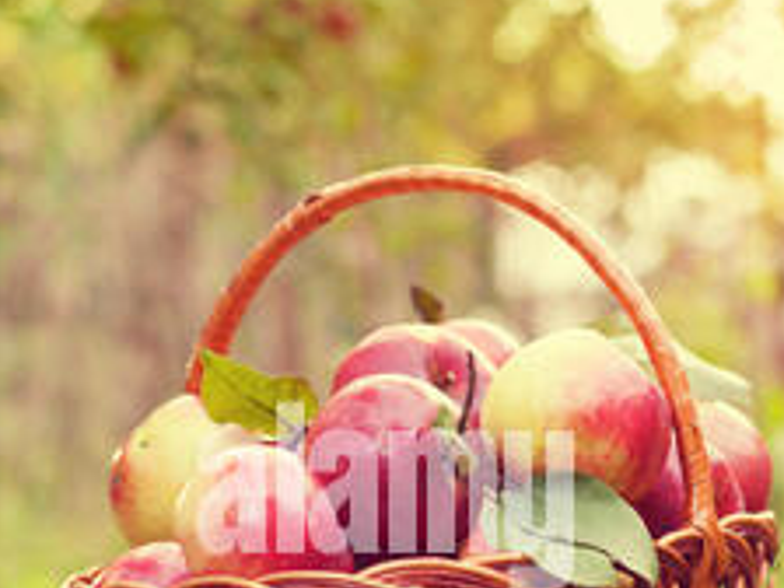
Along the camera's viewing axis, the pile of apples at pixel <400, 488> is 95 cm out.
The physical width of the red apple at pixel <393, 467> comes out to 8 cm.
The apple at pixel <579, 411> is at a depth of 94 cm.
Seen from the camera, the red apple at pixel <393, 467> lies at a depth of 95 cm.
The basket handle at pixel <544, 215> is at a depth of 97 cm.
